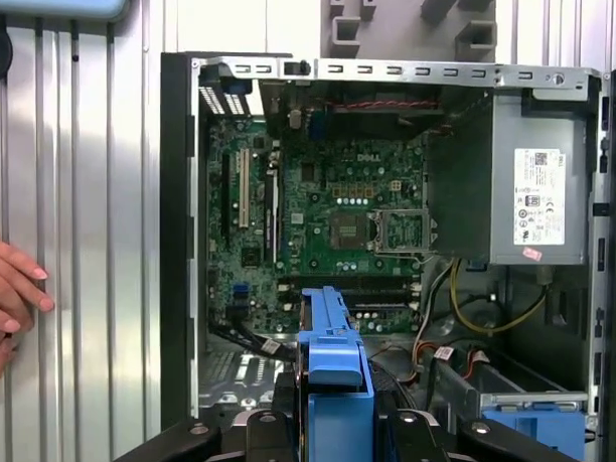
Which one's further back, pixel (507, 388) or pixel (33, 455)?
Pixel (33, 455)

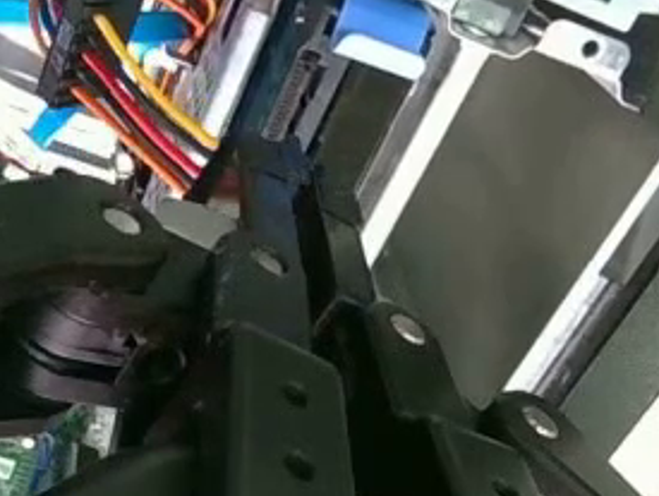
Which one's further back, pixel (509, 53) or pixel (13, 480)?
Pixel (13, 480)

